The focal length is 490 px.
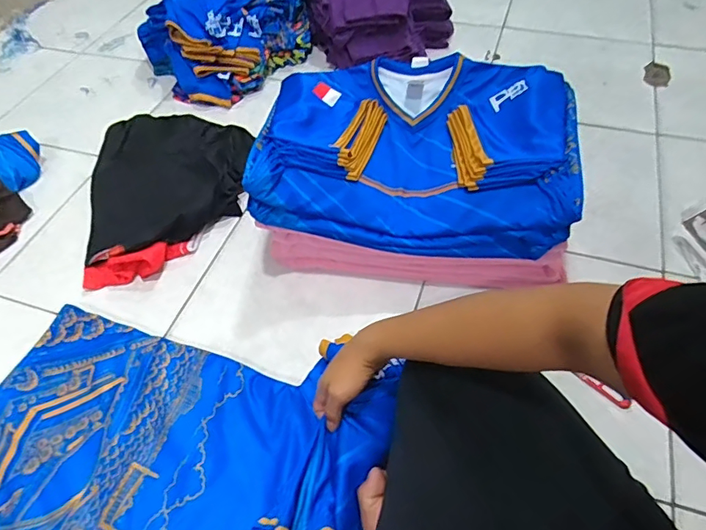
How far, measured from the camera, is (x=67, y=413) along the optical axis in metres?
0.765

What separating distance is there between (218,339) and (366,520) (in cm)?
38.9

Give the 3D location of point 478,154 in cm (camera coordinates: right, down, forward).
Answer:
(20.8, -18.3, 81.0)

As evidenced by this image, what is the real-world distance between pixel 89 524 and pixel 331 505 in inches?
13.51

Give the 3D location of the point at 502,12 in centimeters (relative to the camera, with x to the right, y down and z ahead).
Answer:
(49.4, -83.6, 161.2)

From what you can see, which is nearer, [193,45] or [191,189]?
[191,189]

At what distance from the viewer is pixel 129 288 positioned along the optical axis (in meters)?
0.923

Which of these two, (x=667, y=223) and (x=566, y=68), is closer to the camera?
(x=667, y=223)

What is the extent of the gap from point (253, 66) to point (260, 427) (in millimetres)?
974

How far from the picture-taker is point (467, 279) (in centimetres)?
86.4

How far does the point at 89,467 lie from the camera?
717mm

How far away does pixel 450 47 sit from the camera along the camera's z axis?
146.5cm

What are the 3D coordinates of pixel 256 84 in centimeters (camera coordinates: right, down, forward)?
(-26.2, -49.0, 132.2)

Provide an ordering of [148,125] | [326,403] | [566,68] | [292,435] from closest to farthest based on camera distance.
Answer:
1. [326,403]
2. [292,435]
3. [148,125]
4. [566,68]

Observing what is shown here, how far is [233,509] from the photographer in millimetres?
676

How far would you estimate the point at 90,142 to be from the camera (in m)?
1.239

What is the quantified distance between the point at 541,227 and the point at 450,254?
0.162 metres

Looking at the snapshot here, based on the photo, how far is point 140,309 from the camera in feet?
2.879

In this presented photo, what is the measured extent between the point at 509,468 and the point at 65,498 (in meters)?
0.610

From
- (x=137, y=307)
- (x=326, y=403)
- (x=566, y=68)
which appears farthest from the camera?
(x=566, y=68)

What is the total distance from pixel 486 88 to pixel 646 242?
0.437 m

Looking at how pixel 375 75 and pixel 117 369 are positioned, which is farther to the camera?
pixel 375 75

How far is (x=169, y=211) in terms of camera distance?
40.39 inches
